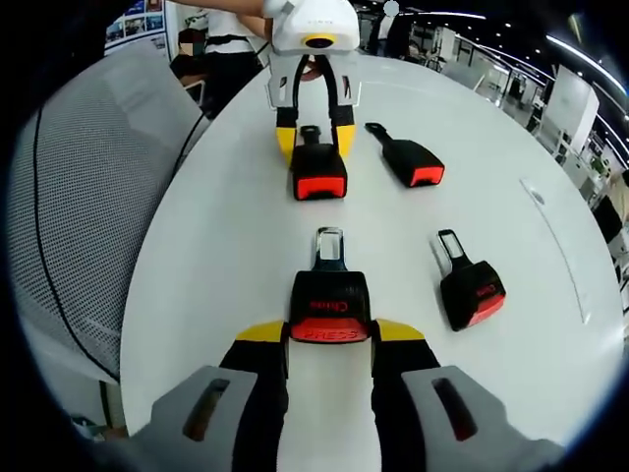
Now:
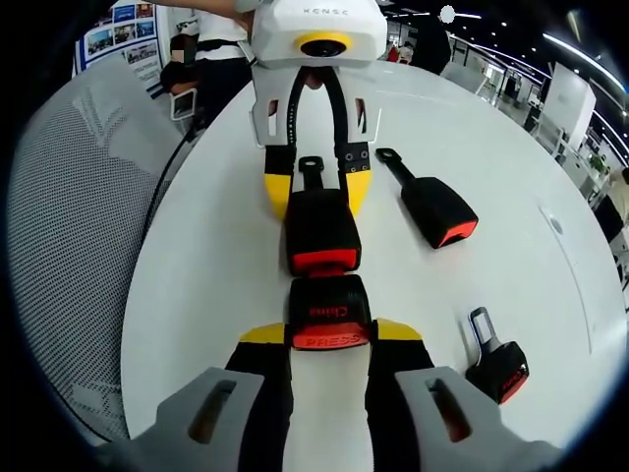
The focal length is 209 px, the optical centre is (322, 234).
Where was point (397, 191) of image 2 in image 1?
[380, 151]
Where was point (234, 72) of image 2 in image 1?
[242, 65]
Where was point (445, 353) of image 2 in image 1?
[419, 264]
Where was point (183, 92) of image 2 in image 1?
[192, 84]
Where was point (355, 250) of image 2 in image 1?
[342, 178]
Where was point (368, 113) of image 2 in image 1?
[351, 85]
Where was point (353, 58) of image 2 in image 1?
[338, 49]
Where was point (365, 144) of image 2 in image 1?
[350, 106]
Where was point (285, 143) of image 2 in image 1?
[291, 105]
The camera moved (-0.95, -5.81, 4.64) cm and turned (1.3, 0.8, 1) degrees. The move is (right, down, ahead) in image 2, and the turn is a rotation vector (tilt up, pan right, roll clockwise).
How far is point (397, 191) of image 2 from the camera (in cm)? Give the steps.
In image 1: (380, 151)
Lens distortion: too large to triangulate
Estimated depth ≈ 20.7 cm
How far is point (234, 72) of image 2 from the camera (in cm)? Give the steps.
In image 1: (242, 65)
Lens distortion: too large to triangulate
Estimated depth ≈ 76.0 cm
